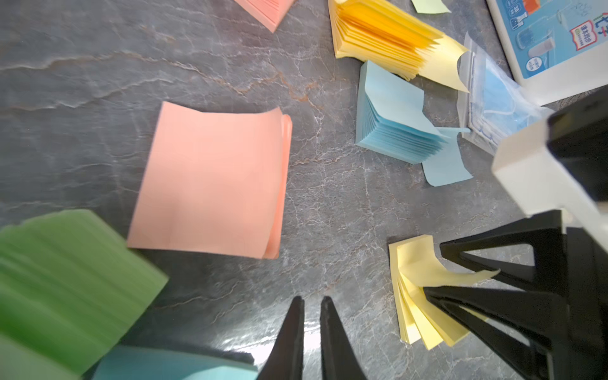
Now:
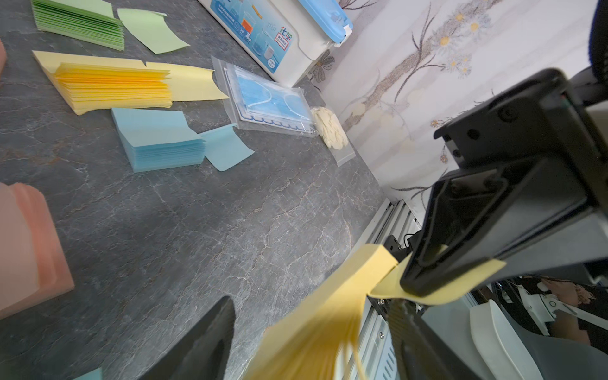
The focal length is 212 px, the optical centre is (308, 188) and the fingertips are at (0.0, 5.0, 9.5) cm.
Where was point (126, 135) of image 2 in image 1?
[371, 97]
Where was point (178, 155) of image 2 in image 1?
[405, 144]
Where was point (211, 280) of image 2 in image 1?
[375, 324]
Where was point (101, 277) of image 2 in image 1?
[291, 253]
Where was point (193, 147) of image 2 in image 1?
[426, 142]
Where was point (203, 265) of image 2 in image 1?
[374, 299]
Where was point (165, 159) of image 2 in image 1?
[390, 143]
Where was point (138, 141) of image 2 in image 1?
[382, 110]
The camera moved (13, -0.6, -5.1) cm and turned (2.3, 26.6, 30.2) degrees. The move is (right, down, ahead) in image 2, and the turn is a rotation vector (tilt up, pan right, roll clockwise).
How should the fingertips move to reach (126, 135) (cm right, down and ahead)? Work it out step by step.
Match in image 1: (371, 97)
Lens distortion: small
With the camera's turn undone = (371, 97) rotated by (-2.3, -26.6, -30.2) degrees = (222, 111)
Disparity in x = 222 - 126 = 96 px
Pixels from centre = 222 - 308 = -86 px
Depth = (focal length × move right - pixels from centre × move ahead) / disparity = (212 × 13 - (-86) × (-5.1)) / 96 = (2756 - 438.6) / 96 = 2317.4 / 96 = 24.1 cm
Right of the camera ≈ -20.8 cm
Down from the camera ≈ -5.7 cm
Offset = (right, down, depth) - fingertips = (-20.8, -5.7, 24.1) - (0.0, 5.0, 9.5) = (-20.8, -10.7, 14.6) cm
Would closing now pinch that exact spot? no
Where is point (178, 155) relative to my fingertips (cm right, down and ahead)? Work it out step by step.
Match in image 1: (405, 144)
Lens distortion: small
With the camera's turn undone = (405, 144) rotated by (-2.3, -26.6, -30.2) degrees = (275, 140)
Disparity in x = 275 - 178 = 97 px
Pixels from centre = 275 - 308 = -33 px
Depth = (focal length × move right - pixels from centre × move ahead) / disparity = (212 × 13 - (-33) × (-5.1)) / 97 = (2756 - 168.3) / 97 = 2587.7 / 97 = 26.7 cm
Right of the camera ≈ -16.4 cm
Down from the camera ≈ -3.9 cm
Offset = (right, down, depth) - fingertips = (-16.4, -3.9, 26.7) - (0.0, 5.0, 9.5) = (-16.4, -8.9, 17.2) cm
Would closing now pinch that exact spot? no
